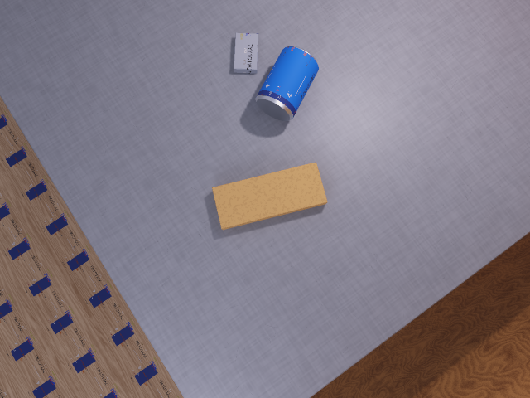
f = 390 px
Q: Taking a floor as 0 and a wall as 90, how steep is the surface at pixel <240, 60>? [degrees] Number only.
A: 0
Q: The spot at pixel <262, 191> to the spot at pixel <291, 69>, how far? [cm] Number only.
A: 21.2
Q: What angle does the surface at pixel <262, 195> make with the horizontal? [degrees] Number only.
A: 0
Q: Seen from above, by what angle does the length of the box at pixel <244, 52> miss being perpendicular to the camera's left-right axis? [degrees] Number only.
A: 2
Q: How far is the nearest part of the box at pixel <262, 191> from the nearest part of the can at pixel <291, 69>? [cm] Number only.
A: 8.4
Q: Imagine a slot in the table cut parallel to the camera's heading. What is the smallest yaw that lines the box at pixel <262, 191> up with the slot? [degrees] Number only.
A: 75
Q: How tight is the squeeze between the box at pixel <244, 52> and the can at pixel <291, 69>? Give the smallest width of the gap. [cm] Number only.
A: 3.3
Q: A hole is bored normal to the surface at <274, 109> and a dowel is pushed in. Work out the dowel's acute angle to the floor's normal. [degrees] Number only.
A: 90
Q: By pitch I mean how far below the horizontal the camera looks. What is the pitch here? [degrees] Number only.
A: 80
